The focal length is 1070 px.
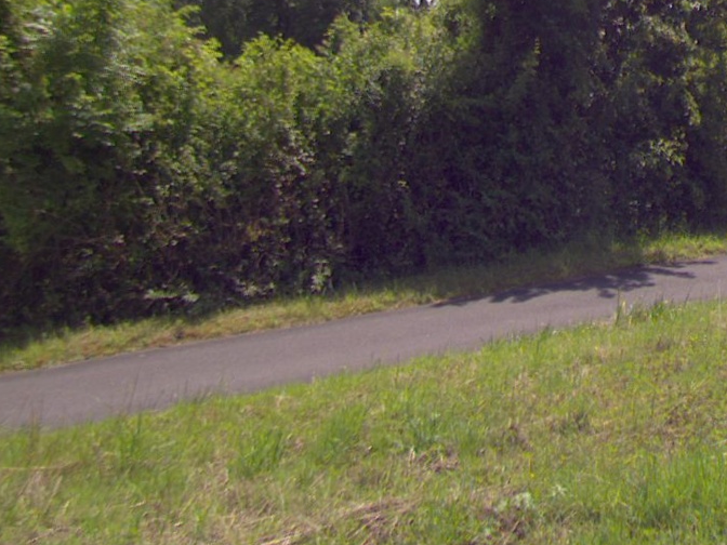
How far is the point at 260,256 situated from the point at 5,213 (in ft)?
8.39

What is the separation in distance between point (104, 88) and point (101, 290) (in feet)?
6.77

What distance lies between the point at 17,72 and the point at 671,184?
8280mm

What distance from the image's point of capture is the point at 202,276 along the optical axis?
12276 millimetres

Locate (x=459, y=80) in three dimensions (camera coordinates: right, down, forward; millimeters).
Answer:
(1196, -2326, 13576)

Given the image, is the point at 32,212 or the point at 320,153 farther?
the point at 320,153

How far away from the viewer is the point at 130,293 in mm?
11745

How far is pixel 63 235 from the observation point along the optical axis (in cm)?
1211

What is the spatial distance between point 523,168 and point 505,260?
1193 millimetres

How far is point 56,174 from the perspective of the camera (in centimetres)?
1187

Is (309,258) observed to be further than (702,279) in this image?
Yes

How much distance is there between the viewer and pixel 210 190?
12323 millimetres

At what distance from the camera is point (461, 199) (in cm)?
1304

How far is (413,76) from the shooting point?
528 inches

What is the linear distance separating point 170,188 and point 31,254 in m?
1.66

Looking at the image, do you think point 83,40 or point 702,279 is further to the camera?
point 83,40

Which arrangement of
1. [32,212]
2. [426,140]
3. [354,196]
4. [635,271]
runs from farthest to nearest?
[354,196], [426,140], [635,271], [32,212]

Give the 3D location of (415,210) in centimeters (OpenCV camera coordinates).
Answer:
(63, -71, 1304)

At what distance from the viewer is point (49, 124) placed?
458 inches

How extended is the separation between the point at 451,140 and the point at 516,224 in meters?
1.31

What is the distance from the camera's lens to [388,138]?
13.0m

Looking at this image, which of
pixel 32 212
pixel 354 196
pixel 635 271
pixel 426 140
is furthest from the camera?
pixel 354 196

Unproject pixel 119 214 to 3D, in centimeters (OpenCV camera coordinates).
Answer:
(-251, -63, 1217)
